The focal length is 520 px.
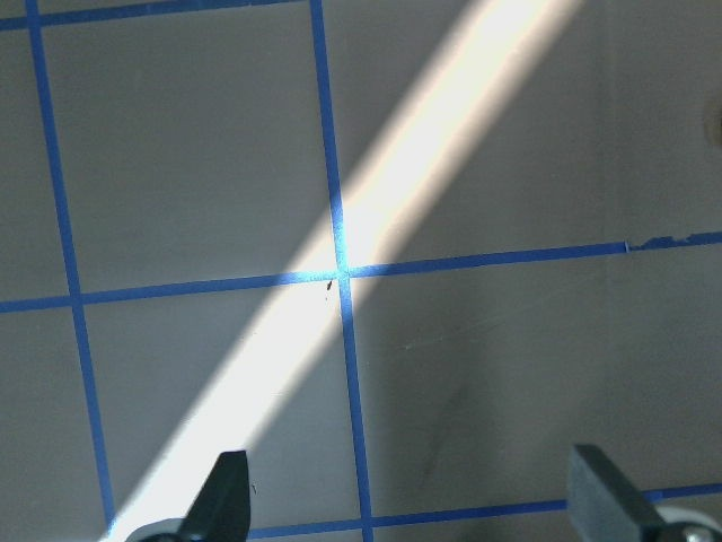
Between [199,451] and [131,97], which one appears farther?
[199,451]

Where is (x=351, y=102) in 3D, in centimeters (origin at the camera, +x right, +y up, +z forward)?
(-1.2, 14.5, 45.0)

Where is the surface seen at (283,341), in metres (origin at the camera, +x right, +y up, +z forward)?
(-0.075, -0.065, 0.477)

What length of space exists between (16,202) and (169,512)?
12.48 inches

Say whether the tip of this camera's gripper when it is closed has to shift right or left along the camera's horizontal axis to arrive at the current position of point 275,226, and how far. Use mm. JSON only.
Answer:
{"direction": "left", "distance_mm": 92}

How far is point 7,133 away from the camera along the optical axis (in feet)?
1.476

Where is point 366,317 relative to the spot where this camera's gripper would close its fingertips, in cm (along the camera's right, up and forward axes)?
(-1.2, 1.5, 31.4)

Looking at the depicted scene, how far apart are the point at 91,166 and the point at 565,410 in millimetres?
481

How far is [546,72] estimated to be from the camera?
1.470 feet

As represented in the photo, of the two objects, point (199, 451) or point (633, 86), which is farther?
point (199, 451)

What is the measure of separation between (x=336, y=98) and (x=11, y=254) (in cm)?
32.0

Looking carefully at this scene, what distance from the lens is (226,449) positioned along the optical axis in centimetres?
49.0

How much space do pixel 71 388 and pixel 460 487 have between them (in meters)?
0.375

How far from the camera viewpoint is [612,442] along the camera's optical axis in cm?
49.2

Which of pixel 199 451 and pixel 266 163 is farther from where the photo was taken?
pixel 199 451

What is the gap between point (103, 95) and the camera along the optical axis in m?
0.447

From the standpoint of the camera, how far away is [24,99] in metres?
0.447

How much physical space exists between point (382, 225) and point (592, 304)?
0.670 ft

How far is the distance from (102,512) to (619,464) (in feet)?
1.626

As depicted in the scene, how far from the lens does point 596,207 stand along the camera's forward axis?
1.519 feet

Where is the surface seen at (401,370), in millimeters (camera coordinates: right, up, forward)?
(32, -93, 481)

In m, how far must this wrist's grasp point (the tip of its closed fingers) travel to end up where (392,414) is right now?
0.335

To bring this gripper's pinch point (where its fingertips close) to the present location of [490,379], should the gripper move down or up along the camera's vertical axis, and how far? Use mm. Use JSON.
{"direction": "down", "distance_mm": 43}

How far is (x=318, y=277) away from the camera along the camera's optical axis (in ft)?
1.540

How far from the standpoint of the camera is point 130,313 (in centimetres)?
47.2
